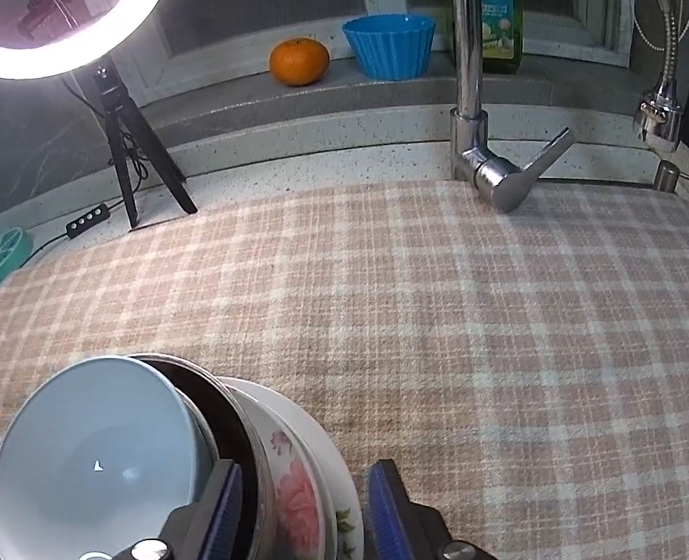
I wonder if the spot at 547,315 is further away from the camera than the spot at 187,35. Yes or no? No
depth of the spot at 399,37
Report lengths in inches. 16.6 in
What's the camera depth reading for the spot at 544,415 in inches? 9.4 in
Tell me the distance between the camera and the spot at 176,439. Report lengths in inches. 5.2 in
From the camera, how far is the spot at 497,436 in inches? 9.1 in
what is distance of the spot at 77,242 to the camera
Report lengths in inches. 19.8 in
